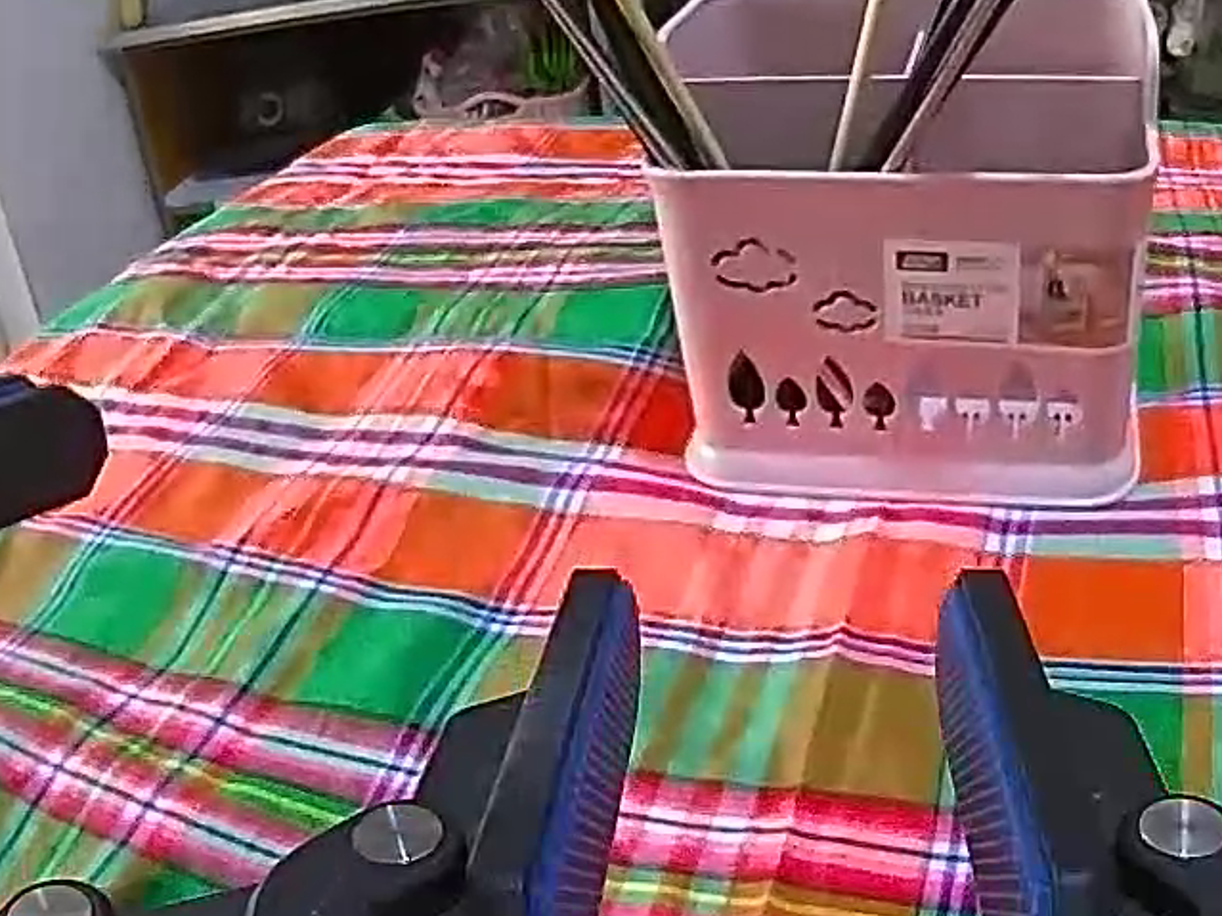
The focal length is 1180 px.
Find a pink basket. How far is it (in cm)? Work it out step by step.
Location: (930, 335)
Edges: (662, 242), (1144, 242)
Size in the image = 1144 - 662 = 482 px
True size ≈ 13.9 cm
Depth = focal length × true size / size in the image = 1180 × 13.9 / 482 = 34.0 cm
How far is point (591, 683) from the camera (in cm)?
10.2
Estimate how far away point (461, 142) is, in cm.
73.0
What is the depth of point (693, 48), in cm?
37.8
